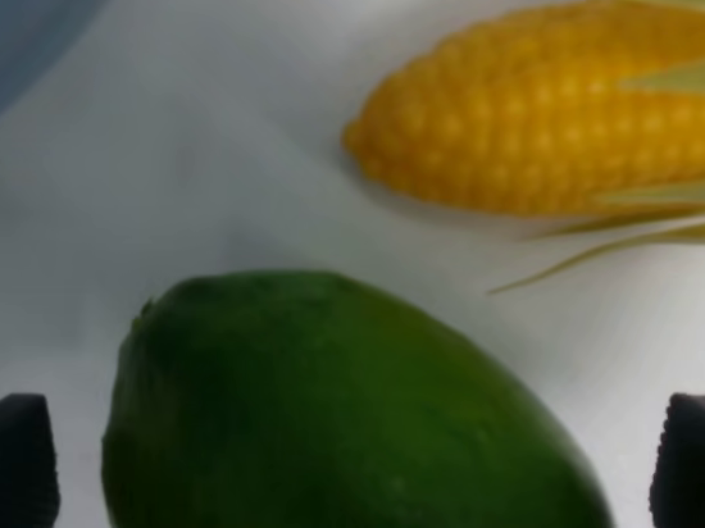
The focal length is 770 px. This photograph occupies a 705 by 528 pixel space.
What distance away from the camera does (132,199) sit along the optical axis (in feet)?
0.418

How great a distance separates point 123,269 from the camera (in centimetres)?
12.8

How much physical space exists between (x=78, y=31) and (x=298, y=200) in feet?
0.151

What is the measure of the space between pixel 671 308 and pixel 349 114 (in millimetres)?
62

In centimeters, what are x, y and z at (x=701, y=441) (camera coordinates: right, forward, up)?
(4.6, 10.3, -2.3)

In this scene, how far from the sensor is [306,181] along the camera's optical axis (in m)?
0.128

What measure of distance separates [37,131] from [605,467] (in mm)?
109

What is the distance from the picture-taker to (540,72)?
10.6 centimetres

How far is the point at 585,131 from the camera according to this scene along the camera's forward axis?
10.5 centimetres

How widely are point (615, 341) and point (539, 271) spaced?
0.057 ft

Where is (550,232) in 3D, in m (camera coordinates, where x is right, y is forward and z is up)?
(0.033, 0.128, 0.005)

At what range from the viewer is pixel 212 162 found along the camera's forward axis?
12.8 cm

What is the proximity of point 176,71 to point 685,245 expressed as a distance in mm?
89

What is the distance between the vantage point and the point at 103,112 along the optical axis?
0.128 metres

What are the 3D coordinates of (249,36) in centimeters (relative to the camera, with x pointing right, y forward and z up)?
(-1.7, 12.8, 3.8)

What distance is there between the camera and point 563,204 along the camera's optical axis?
11.2 centimetres

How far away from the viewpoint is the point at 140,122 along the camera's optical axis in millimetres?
128

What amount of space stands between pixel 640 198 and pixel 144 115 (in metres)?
0.079
